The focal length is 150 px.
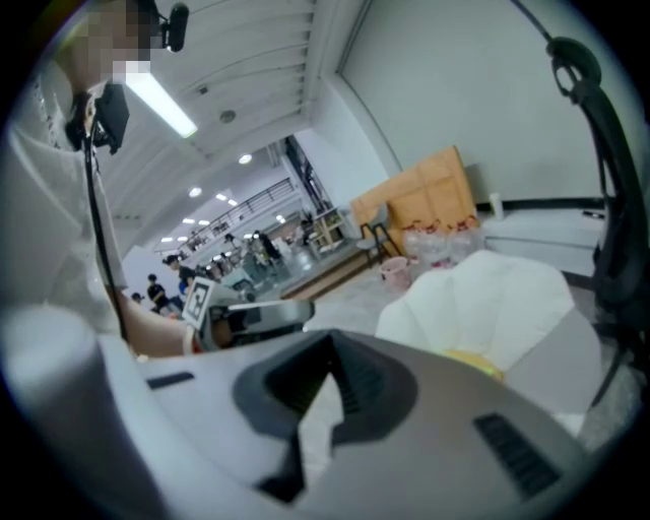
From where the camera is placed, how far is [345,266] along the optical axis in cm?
230.9

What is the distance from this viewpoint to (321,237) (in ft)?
9.93

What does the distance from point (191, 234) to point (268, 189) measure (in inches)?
168.51

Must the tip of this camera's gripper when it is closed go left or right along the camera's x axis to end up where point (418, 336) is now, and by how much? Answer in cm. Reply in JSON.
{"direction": "right", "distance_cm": 37.9}

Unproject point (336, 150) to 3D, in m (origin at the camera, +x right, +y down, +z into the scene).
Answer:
(0.108, -1.606, 2.092)

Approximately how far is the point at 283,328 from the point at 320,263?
8.115ft

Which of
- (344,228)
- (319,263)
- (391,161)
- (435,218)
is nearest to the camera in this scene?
(435,218)

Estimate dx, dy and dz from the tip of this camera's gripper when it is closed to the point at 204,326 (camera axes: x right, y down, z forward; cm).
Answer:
(-14.5, 3.4, 4.0)

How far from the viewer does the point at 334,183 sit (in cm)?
283.1

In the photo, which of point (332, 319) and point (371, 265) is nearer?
point (332, 319)

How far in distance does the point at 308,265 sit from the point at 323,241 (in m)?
0.69

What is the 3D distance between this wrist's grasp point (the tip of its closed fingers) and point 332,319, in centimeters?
151.4

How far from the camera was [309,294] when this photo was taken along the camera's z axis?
2.05m

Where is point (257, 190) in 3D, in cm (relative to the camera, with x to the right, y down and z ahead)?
(-328.4, -294.2, 629.0)

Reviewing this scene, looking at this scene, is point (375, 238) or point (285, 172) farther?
point (285, 172)

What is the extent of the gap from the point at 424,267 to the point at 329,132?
2251 millimetres

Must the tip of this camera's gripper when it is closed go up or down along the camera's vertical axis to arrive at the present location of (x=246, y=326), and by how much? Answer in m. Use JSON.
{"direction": "down", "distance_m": 0.029}

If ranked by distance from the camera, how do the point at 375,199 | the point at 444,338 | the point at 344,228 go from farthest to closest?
the point at 344,228 > the point at 375,199 > the point at 444,338

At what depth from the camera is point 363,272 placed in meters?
2.10

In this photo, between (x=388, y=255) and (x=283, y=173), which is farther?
(x=283, y=173)

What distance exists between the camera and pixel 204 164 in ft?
6.03

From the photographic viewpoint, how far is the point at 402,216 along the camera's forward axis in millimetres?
1572

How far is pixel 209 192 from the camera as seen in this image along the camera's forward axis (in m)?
5.41

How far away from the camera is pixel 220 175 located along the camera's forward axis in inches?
214.99

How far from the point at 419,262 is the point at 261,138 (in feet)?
9.42

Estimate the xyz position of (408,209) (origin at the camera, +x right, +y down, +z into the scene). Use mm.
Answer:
(810, -464, 1434)

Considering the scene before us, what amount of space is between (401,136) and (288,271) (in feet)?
9.35
